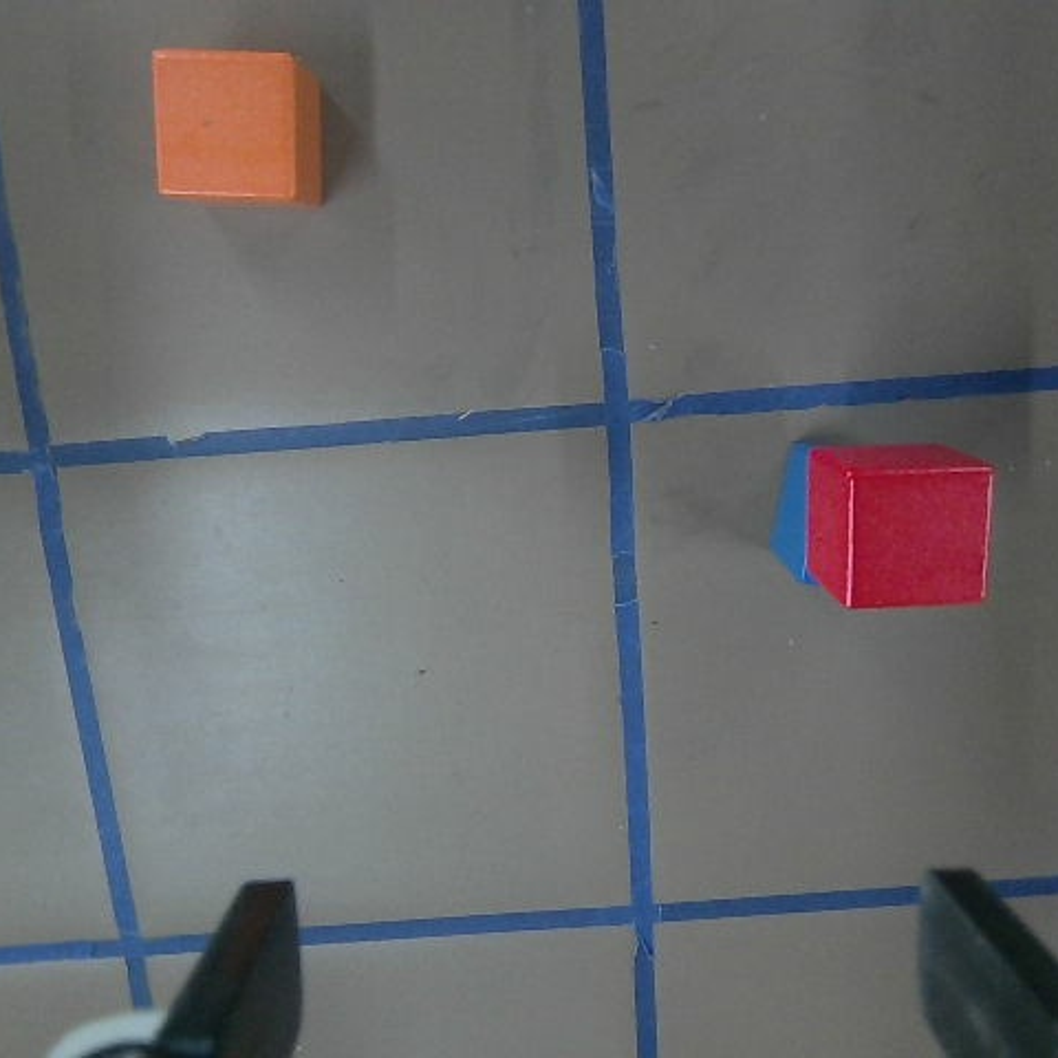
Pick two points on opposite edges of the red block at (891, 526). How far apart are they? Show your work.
Real span ≈ 6.3 cm
Opposite edges: (810, 526), (990, 526)
Span in the image = 990 - 810 = 180 px
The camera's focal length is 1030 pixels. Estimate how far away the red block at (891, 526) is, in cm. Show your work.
Distance from the camera = focal length × real span / span in the image = 1030 × 6.3 / 180 = 36.0 cm
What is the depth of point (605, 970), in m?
0.493
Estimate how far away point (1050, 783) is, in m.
0.470
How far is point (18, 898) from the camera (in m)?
0.486
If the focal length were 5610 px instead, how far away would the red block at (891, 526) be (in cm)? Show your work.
Distance from the camera = focal length × real span / span in the image = 5610 × 6.3 / 180 = 196.3 cm
